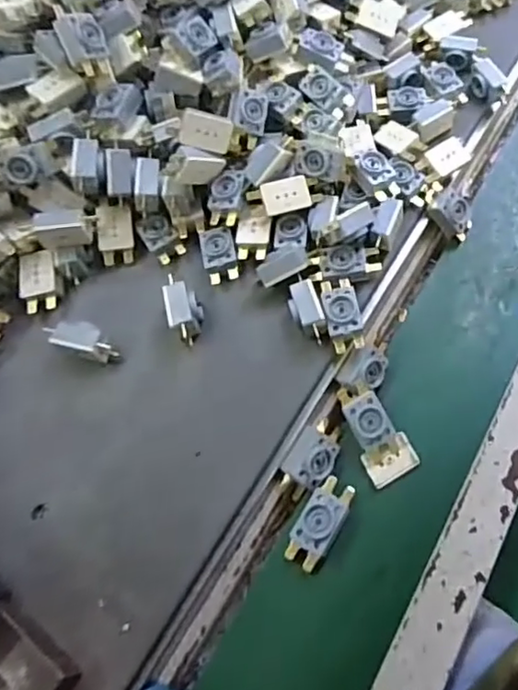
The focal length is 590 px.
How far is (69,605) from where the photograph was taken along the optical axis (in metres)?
0.445

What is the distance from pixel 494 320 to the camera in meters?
0.480

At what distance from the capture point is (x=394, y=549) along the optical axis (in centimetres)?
43.9

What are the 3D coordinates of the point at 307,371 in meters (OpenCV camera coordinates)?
(0.041, 0.016, 0.471)

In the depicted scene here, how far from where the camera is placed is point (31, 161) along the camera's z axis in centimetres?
49.6

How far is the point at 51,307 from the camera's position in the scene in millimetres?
516

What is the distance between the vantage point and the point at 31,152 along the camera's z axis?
0.495m

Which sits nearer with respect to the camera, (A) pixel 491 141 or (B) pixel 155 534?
(B) pixel 155 534

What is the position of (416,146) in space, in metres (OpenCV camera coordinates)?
(0.140, -0.180, 0.494)

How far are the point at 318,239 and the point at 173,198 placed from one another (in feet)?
0.404

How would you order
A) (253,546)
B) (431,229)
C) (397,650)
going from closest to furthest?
(397,650), (253,546), (431,229)

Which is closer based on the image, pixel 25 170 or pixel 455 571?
pixel 455 571

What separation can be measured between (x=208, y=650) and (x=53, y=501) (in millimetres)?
146

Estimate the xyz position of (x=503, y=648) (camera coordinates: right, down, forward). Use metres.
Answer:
(0.196, 0.232, 0.488)

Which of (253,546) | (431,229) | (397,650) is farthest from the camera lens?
(431,229)

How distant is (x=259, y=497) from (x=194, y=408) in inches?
3.17

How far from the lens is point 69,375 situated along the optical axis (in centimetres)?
49.8

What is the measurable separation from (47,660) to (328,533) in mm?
174

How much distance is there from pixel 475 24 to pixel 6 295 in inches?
20.52

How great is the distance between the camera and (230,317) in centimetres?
49.7

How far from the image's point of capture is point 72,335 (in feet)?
1.614

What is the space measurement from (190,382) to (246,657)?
185 millimetres
